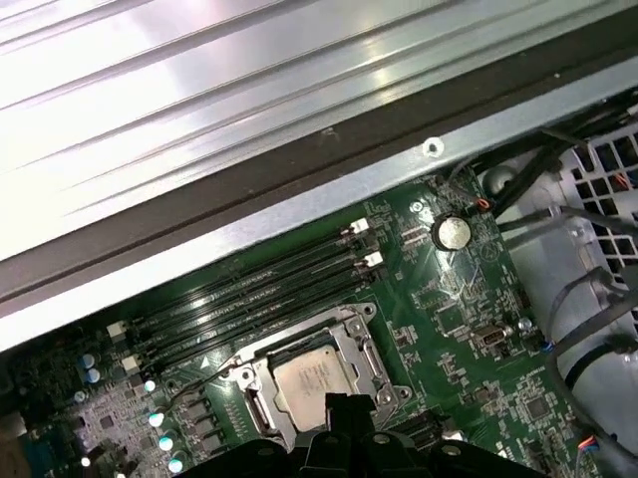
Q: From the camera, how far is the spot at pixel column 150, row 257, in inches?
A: 3.5
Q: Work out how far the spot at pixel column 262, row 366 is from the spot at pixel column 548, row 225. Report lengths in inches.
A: 8.2
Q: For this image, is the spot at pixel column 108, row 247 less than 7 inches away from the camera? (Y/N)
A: Y
